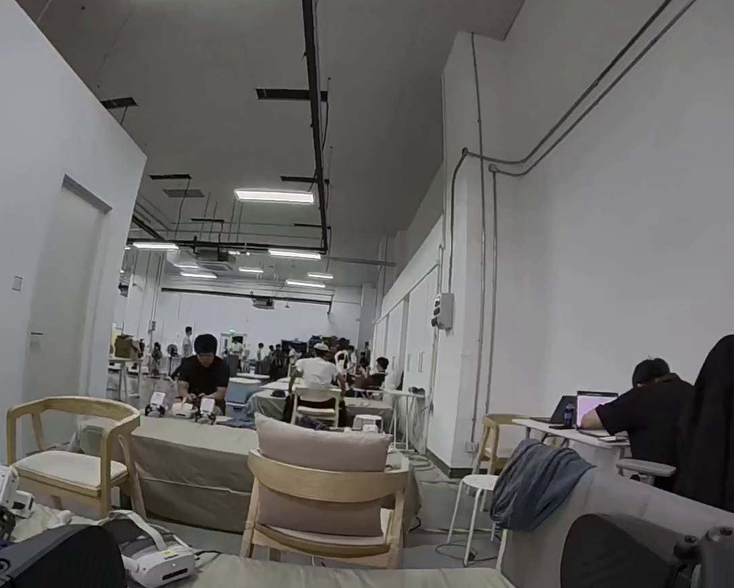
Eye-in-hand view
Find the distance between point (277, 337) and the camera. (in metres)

7.395 metres from the camera.

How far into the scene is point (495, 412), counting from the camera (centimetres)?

355.7 centimetres or so.

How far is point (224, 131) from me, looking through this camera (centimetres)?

The camera is 692.7 centimetres from point (224, 131).

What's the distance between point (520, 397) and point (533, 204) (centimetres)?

Around 196.1 centimetres, point to point.

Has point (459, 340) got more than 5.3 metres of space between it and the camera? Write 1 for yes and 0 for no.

0

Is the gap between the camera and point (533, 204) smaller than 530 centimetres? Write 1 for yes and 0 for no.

1

